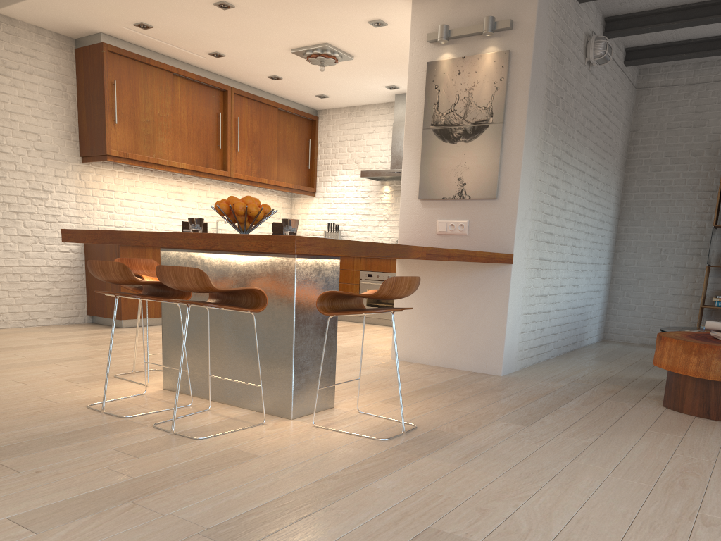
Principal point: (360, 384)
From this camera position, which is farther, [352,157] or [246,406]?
[352,157]

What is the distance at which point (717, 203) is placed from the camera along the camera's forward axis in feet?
20.6

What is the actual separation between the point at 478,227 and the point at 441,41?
1.38m

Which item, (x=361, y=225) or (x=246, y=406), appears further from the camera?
(x=361, y=225)

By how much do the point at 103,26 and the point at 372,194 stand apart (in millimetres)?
3700

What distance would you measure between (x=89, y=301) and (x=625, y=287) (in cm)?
605

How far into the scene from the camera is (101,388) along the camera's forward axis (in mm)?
3677

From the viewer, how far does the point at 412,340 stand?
5.11 m

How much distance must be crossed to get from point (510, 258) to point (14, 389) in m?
3.38

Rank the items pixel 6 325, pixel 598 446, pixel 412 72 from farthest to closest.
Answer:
pixel 6 325 > pixel 412 72 > pixel 598 446

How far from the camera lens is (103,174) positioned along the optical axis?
653 centimetres

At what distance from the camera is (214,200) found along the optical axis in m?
7.83

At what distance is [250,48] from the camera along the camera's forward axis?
6081 mm

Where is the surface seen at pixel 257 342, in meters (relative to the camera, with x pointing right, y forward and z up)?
(-0.50, 2.99, 0.21)

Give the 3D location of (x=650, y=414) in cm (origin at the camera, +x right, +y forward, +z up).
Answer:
(175, 370, -18)

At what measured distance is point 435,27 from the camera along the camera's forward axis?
461cm

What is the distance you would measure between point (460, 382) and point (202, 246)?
87.5 inches

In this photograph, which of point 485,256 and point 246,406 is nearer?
point 246,406

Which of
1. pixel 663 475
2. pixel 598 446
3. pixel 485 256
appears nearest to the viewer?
pixel 663 475

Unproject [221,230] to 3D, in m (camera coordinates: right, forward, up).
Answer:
(-1.81, 8.00, 2.01)

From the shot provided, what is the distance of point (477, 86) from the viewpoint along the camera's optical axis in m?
4.48

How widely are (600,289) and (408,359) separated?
3.04 m

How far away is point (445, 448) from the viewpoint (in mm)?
2833
